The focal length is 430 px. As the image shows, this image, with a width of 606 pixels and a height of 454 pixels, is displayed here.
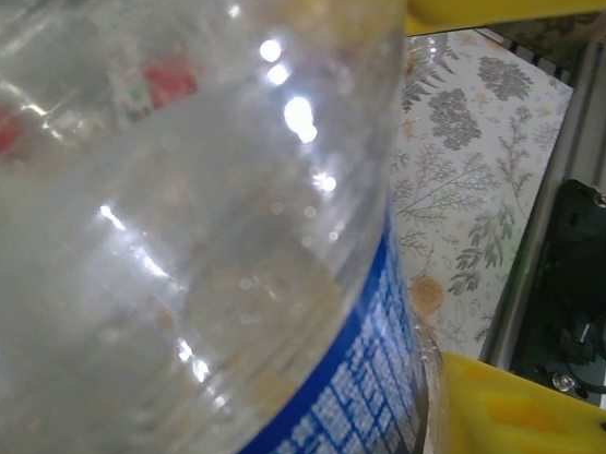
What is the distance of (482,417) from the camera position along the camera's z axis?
68 mm

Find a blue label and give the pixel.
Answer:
(335,407)

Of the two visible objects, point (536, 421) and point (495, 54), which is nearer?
point (536, 421)

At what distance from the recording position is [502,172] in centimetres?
40.1

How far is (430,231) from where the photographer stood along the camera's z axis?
362 millimetres

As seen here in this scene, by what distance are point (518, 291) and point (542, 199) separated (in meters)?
0.10

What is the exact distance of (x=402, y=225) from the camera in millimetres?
359

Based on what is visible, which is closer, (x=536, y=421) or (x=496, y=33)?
(x=536, y=421)

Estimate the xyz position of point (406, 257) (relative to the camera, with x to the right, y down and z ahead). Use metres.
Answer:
(0.084, 0.024, 0.348)

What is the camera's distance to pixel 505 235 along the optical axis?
0.38m

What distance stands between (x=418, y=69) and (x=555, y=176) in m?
0.17

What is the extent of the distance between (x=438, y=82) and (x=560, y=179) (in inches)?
6.01

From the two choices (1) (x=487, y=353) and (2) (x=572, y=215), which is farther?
(2) (x=572, y=215)

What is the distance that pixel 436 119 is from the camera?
16.12 inches

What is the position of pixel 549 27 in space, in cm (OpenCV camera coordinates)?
(29.8, -24.1, 51.1)

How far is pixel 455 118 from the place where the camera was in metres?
0.41

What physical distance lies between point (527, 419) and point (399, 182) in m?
0.32

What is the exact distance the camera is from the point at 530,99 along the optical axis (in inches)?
17.53
